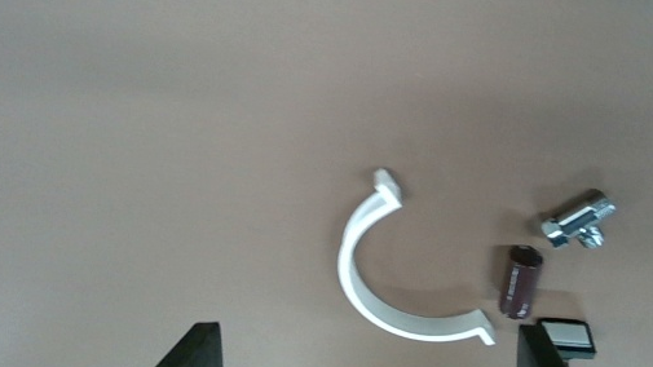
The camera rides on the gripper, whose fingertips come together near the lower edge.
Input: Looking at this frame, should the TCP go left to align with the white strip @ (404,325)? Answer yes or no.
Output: No.
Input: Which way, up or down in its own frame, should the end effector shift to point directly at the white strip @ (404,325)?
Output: Down.
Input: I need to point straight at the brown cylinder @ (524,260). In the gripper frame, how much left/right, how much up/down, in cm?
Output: Right 11.4cm, down 4.3cm.
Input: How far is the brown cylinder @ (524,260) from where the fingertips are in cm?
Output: 28.5cm.
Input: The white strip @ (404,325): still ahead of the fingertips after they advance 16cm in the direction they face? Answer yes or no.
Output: Yes.
